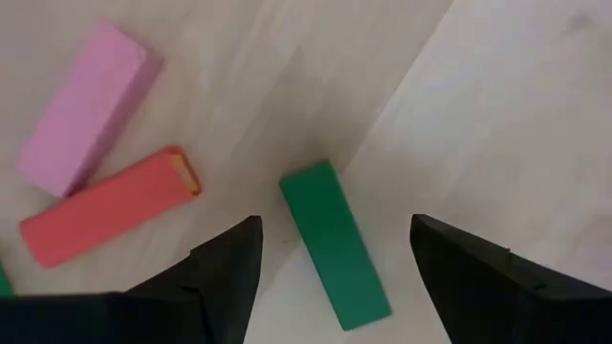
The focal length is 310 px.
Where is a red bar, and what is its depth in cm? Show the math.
Pixel: (106, 206)
Edge pixels: (30, 249), (190, 167)
Apparent size = √((190 − 30)² + (249 − 167)²) = 180 px
Actual size ≈ 8.1 cm
Depth = focal length × actual size / apparent size = 310 × 8.1 / 180 = 13.9 cm
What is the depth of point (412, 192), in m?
0.151
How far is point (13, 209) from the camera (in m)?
0.150
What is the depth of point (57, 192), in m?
0.138
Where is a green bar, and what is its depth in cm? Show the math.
Pixel: (334, 243)
Edge pixels: (302, 168), (367, 324)
Apparent size = √((367 − 302)² + (324 − 168)²) = 169 px
Actual size ≈ 7.9 cm
Depth = focal length × actual size / apparent size = 310 × 7.9 / 169 = 14.5 cm
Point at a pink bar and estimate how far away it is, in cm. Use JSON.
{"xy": [83, 108], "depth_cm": 13.5}
